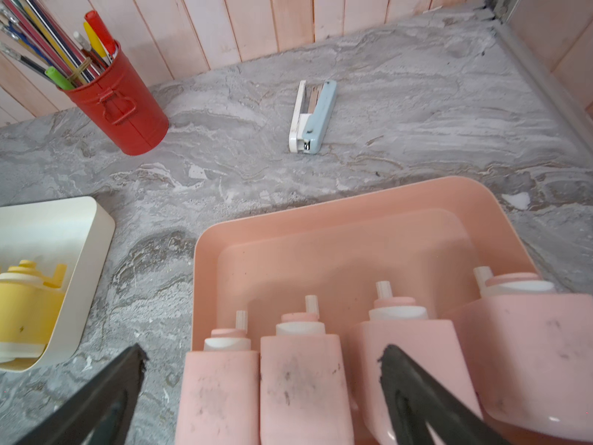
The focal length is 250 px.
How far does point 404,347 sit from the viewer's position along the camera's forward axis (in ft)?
0.506

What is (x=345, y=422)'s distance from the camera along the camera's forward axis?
145 mm

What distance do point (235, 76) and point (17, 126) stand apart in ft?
1.621

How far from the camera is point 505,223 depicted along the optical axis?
22.1cm

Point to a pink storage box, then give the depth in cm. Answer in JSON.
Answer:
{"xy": [344, 230], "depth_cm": 27.4}

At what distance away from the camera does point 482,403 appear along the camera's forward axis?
17.8 centimetres

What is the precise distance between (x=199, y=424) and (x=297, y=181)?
238 mm

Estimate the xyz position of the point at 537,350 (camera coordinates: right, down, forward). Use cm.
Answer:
(12.8, 6.5, 15.6)

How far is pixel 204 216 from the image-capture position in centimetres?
30.4

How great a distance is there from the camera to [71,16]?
14.03 inches

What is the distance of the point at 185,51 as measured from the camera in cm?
42.3

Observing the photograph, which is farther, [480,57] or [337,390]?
[480,57]

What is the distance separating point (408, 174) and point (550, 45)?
0.898 feet

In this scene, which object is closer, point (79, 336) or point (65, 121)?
point (79, 336)

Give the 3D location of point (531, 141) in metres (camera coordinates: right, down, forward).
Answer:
(0.243, -0.080, 0.298)

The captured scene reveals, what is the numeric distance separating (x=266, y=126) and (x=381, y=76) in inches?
6.81

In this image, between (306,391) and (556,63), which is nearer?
(306,391)

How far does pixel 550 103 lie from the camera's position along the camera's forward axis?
0.322m
